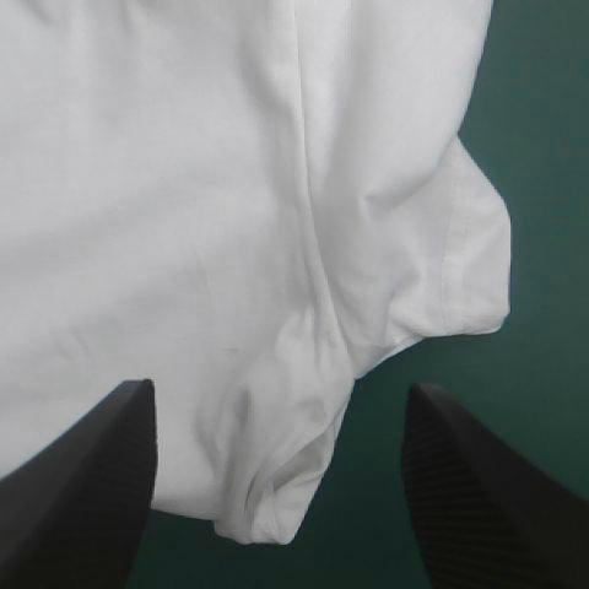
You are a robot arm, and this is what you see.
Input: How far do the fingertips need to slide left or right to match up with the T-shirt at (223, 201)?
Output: My estimate is 2.1 cm to the left.
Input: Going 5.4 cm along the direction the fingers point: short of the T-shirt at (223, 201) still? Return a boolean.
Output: True
